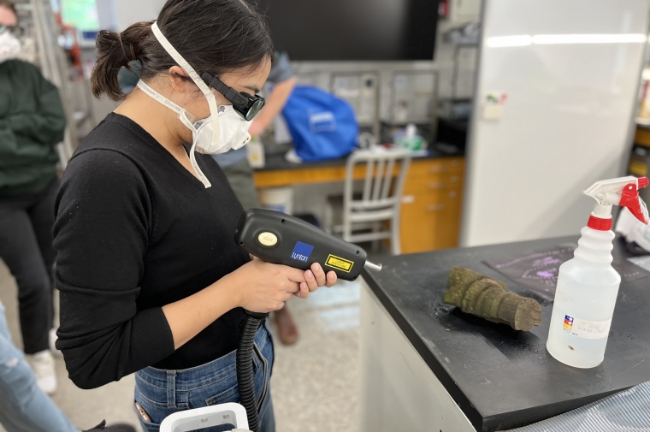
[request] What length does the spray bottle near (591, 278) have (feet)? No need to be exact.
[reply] 1 ft
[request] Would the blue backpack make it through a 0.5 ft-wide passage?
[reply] No
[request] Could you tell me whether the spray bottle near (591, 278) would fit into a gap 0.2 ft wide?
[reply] No
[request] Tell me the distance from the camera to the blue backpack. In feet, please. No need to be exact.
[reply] 9 ft
